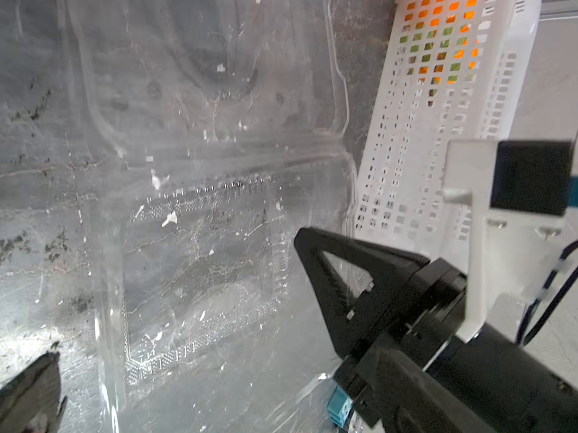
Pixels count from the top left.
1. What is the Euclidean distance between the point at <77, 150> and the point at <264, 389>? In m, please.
0.291 meters.
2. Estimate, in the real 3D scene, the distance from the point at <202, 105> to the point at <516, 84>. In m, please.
0.492 meters.
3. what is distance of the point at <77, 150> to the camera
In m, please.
0.126 meters.
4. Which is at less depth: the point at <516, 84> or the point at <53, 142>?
The point at <53, 142>.
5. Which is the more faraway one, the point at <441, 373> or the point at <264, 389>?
The point at <264, 389>.
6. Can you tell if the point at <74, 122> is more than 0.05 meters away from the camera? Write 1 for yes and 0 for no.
1
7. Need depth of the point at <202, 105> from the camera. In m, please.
0.179 meters.
